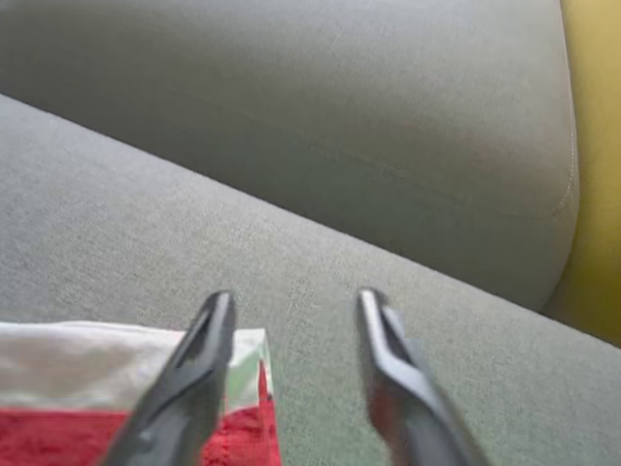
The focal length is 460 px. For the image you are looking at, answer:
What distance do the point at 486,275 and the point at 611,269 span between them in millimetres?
80

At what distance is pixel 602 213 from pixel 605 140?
0.230ft

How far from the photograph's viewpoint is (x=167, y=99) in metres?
0.360

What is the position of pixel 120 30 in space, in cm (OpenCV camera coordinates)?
(-16.5, -17.8, 39.2)

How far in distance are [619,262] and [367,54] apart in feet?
0.830

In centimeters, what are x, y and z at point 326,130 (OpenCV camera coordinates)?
(1.3, -8.1, 36.2)

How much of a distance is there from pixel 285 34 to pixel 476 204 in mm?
218

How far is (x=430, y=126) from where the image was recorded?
1.245ft

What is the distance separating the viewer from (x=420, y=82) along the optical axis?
15.82 inches

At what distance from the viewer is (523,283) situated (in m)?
0.366

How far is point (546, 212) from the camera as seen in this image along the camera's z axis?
1.212ft

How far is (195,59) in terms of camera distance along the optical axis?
1.260 ft

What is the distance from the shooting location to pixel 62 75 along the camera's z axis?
14.59 inches

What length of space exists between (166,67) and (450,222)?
0.259 m

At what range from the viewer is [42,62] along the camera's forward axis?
14.71 inches

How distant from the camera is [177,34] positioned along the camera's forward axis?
1.296ft

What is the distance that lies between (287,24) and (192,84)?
10.6cm

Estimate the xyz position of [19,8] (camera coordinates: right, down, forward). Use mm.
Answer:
(-259, -200, 391)
